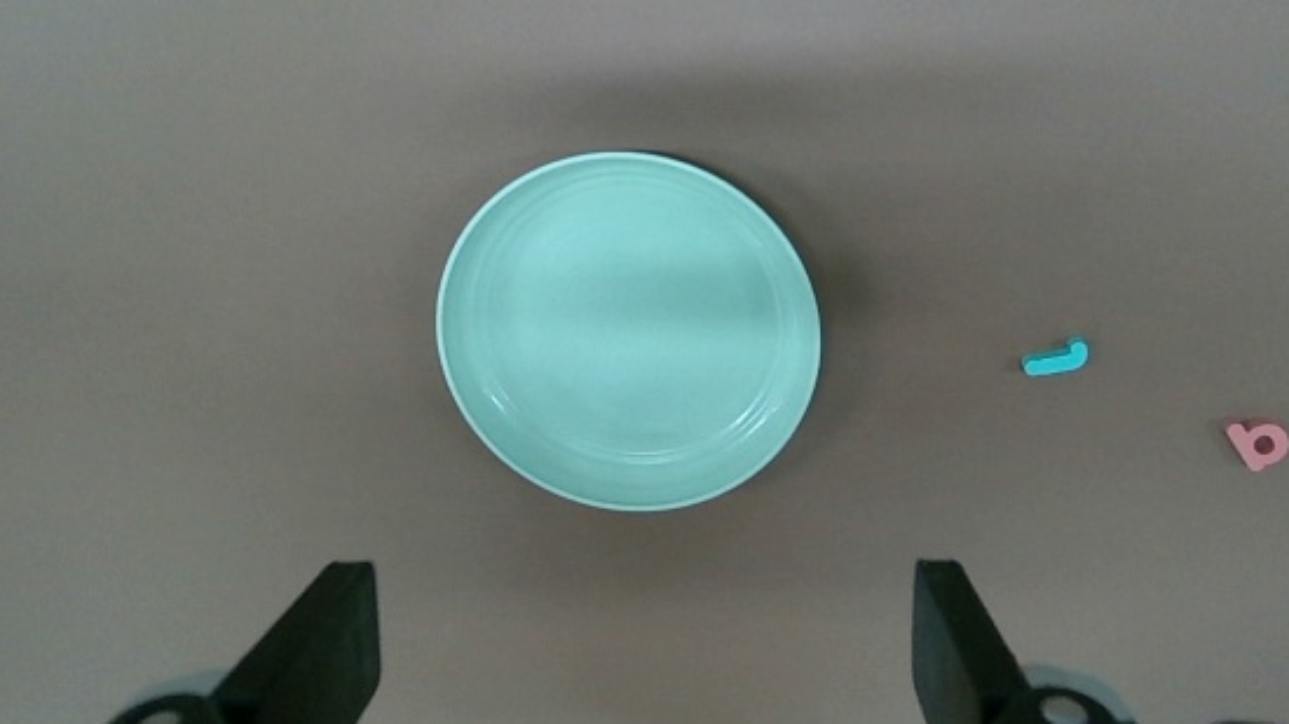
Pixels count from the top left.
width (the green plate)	7.8 inches
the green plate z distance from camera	19.0 inches
